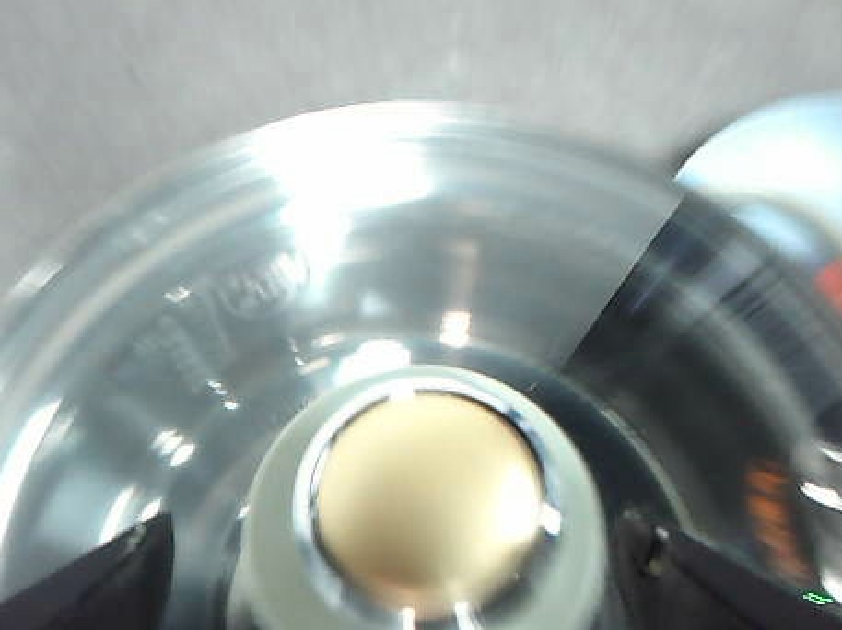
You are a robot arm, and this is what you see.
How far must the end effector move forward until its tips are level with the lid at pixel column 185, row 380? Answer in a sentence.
The lid at pixel column 185, row 380 lies ahead of the gripper tips, along the gripper axis, by 11.9 centimeters.
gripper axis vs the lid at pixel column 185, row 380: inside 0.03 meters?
No.
